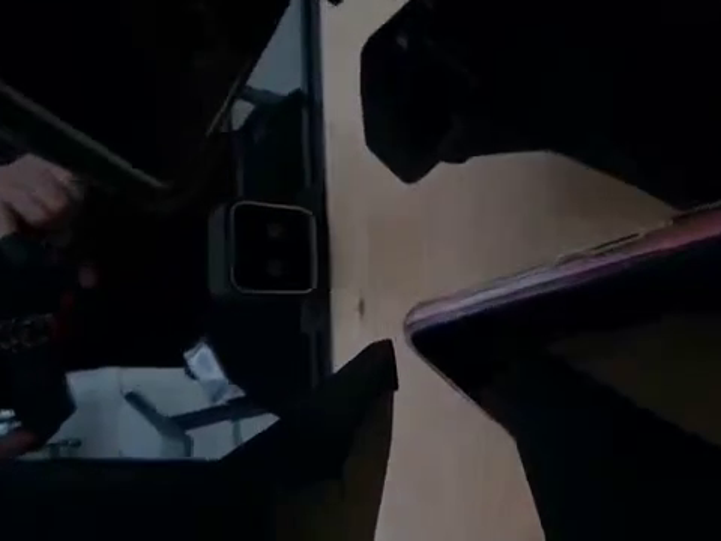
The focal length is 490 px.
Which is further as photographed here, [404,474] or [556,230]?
[404,474]

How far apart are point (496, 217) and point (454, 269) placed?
2.8 centimetres

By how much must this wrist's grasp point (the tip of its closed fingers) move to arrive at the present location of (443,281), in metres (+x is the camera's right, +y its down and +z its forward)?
(0.015, -0.015, 0.092)

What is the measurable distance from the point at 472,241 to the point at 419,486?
0.351 feet

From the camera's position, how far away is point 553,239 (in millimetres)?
163

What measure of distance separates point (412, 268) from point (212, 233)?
0.318 feet

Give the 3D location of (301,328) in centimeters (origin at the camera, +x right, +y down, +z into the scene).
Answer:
(-3.2, 3.2, 27.2)

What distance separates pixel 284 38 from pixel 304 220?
0.12 meters

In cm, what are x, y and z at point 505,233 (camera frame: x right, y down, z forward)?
(5.4, -1.4, 17.8)

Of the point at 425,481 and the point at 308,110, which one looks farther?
the point at 308,110

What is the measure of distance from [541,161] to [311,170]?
13.5 cm

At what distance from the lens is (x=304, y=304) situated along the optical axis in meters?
0.27

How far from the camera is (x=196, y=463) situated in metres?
0.04

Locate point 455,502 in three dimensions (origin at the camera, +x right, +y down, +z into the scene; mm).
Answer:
(38, 93, 192)

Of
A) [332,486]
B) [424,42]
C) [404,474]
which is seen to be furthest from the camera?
[404,474]

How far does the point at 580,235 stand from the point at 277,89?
213 mm

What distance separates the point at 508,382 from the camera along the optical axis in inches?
3.69

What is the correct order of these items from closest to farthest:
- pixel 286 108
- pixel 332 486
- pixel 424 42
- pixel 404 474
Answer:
pixel 332 486, pixel 424 42, pixel 404 474, pixel 286 108

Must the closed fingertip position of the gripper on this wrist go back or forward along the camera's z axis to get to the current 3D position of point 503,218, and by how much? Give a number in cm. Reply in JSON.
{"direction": "forward", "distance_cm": 7.0}

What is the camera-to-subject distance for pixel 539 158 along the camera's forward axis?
0.17 meters

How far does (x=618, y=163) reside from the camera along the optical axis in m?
0.09

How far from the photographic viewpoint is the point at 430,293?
0.20m

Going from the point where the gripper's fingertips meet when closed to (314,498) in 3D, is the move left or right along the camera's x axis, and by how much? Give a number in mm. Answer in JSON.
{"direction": "left", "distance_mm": 23}

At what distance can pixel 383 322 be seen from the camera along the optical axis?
226mm

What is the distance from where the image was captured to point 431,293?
0.20 m

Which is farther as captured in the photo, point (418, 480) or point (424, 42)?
point (418, 480)

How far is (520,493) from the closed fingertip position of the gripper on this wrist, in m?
0.10
